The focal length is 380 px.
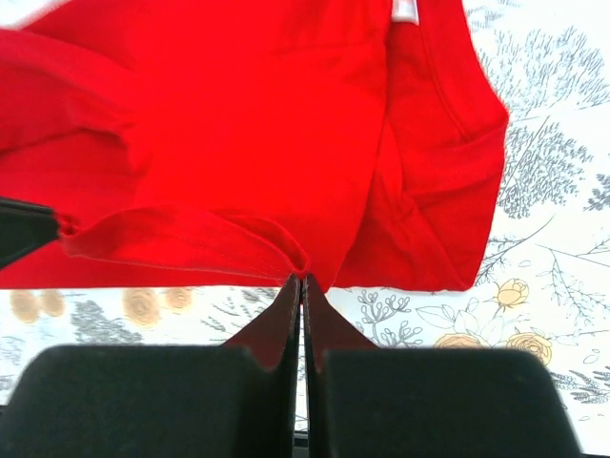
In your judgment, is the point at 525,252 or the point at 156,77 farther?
the point at 156,77

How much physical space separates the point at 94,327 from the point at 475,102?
1.190 feet

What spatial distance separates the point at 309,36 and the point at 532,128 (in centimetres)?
14.4

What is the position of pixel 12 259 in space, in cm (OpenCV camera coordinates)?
(-14.4, 1.3, 18.2)

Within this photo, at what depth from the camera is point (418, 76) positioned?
22.3 cm

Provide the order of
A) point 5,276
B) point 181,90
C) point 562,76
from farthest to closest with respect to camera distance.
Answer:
point 5,276 > point 181,90 > point 562,76

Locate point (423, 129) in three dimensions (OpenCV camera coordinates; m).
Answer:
(0.072, -0.063, 0.226)

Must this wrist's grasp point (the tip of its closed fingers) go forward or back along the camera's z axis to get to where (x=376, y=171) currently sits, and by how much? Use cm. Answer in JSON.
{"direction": "forward", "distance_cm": 8.2}

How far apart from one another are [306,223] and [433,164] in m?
0.085

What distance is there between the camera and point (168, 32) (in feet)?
0.854

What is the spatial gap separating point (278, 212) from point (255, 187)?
0.025m

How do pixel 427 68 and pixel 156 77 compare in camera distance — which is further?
pixel 156 77

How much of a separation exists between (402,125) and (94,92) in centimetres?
22.2

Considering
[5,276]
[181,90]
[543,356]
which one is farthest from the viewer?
[5,276]

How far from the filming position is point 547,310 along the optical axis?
22.8cm

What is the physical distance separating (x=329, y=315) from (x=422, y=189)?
0.481 feet

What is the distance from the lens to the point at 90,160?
30.8 centimetres

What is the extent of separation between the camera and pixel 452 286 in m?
0.225

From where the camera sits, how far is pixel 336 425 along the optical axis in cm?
3.1

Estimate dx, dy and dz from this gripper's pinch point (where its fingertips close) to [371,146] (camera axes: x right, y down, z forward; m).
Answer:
(0.042, -0.073, 0.084)

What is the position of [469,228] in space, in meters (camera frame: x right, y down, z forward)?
(0.099, -0.003, 0.225)

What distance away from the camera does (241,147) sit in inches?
10.18

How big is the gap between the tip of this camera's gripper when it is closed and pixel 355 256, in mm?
100

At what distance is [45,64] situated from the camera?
0.277 m

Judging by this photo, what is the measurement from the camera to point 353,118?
23.6cm

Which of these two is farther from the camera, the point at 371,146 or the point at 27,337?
the point at 27,337

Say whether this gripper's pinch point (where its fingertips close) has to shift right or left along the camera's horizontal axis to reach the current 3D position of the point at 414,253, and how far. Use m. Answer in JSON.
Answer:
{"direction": "right", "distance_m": 0.066}
